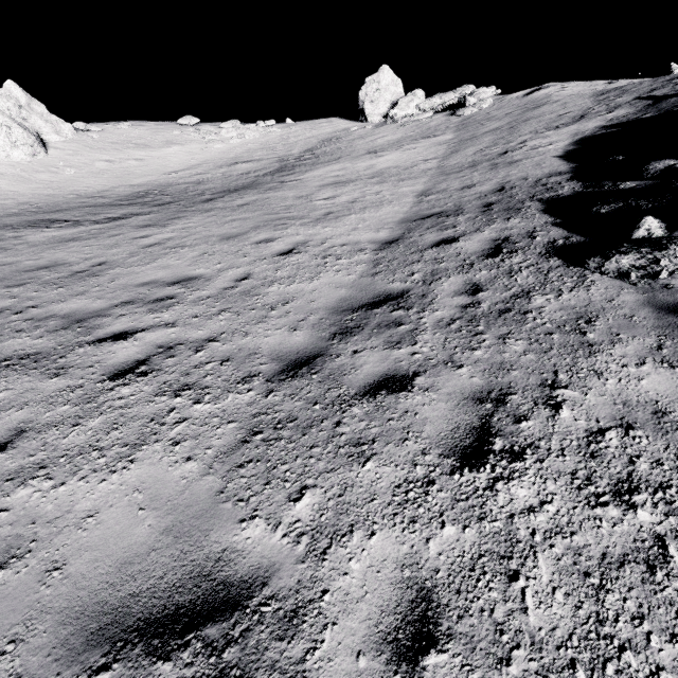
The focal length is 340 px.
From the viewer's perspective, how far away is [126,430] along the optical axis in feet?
11.2

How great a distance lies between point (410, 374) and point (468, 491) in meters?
1.38

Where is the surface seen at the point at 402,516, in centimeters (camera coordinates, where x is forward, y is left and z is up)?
(241, -45, -126)

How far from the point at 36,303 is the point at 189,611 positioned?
6.75m

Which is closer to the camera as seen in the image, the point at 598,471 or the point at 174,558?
the point at 174,558

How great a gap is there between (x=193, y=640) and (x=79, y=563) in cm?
108

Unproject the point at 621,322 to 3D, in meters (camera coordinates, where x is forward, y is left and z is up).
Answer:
(3.86, -3.21, 0.19)

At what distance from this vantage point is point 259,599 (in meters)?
2.11

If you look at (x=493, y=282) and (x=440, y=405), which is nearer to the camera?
(x=440, y=405)

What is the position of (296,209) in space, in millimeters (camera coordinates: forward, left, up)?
(10500, 1329, 4020)

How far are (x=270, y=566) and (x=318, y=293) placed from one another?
4.12 metres

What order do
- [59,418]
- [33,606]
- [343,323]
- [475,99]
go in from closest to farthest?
1. [33,606]
2. [59,418]
3. [343,323]
4. [475,99]

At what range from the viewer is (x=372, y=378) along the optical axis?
3680mm

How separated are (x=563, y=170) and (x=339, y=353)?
8906mm

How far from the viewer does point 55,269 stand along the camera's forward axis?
7906 mm

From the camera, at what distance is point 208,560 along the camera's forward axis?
2.31 metres

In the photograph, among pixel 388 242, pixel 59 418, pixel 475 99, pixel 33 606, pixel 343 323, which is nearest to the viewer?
pixel 33 606

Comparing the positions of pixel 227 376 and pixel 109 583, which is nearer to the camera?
pixel 109 583

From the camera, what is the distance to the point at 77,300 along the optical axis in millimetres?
6297

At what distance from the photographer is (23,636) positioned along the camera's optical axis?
206cm

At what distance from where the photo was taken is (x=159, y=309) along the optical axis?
5691 millimetres

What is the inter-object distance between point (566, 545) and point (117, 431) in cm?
392

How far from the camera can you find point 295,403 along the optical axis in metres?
3.53
